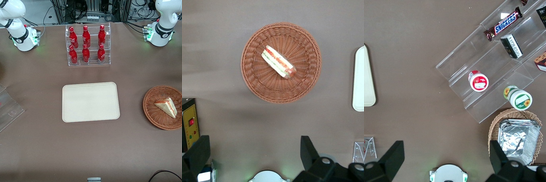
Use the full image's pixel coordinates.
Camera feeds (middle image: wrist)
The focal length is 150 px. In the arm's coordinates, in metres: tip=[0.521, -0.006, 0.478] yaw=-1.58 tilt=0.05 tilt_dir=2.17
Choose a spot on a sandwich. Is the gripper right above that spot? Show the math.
Sandwich: at (277, 62)
Spot straight below the gripper: (268, 79)
Error right in the picture ≈ 0.032 m
Error up in the picture ≈ 0.069 m
Picture right, in the arm's axes = (cos(yaw), sin(yaw)) = (cos(-1.58), sin(-1.58)) = (-0.009, -1.000)
Picture up, in the arm's axes = (-sin(yaw), cos(yaw)) = (1.000, -0.009)
Move = error right × picture right + error up × picture up = 0.032 × (-0.009, -1.000) + 0.069 × (1.000, -0.009) = (0.069, -0.033) m
Goal = tip + move = (0.521, -0.006) + (0.069, -0.033) = (0.590, -0.039) m
Length of the move = √(0.069² + (-0.033)²) = 0.076 m
Lined up (within 0.02 m)? 0.076 ≥ 0.02, so no
